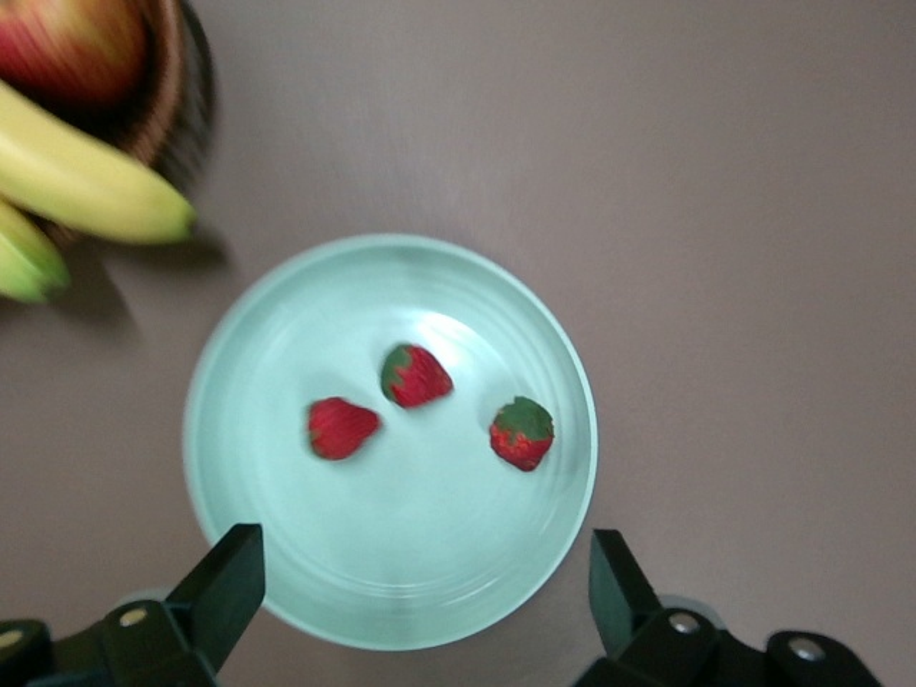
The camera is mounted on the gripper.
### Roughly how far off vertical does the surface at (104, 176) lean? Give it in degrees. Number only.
64

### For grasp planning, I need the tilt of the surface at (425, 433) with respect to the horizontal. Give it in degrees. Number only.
1

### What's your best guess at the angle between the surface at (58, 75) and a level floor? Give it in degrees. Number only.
69

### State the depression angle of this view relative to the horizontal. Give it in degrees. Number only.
87

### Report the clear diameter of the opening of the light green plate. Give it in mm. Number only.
191

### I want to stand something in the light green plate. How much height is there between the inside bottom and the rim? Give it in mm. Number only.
20

